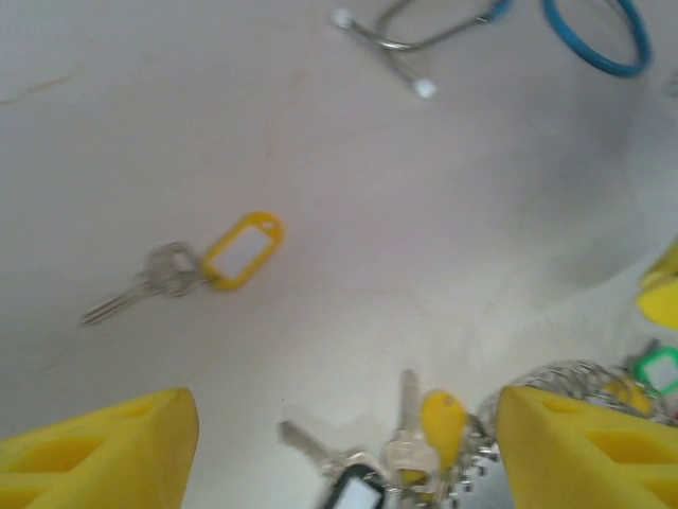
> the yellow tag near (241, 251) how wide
22 millimetres.
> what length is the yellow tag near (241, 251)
47 millimetres.
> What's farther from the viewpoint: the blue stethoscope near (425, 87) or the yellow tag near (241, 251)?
The blue stethoscope.
